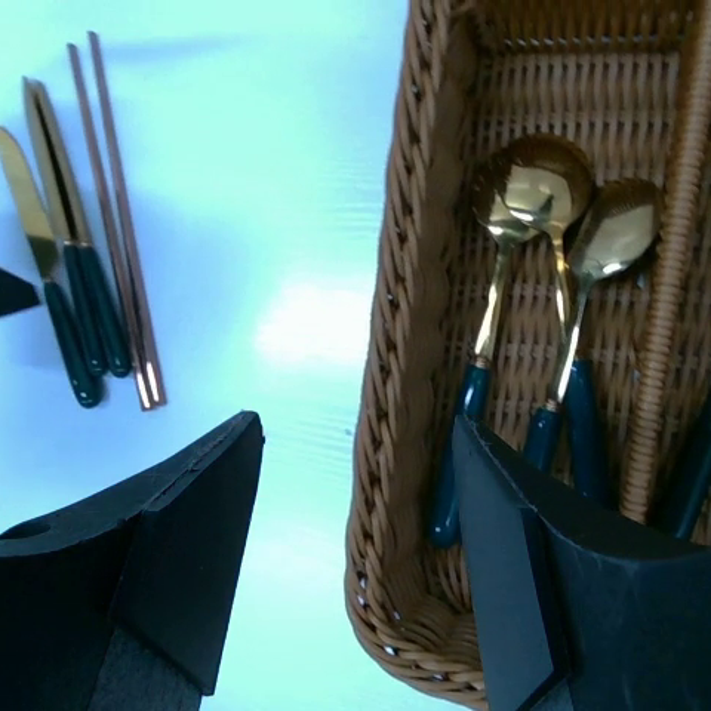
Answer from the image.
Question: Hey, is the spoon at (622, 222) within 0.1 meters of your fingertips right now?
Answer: no

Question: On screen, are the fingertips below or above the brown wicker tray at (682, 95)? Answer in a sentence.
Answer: In the picture, the fingertips are below the brown wicker tray at (682, 95).

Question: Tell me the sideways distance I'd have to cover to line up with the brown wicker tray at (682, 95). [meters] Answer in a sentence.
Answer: The off-center distance of the brown wicker tray from the gripper centerline is 0.112 meters right.

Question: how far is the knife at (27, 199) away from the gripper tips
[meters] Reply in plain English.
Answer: Straight-line range from the fingertips to the knife at (27, 199): 0.324 meters.

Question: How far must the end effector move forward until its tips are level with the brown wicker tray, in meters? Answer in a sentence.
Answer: The axial distance from the jaws to the brown wicker tray is 0.118 meters.

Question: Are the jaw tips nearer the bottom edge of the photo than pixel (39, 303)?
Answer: Yes.

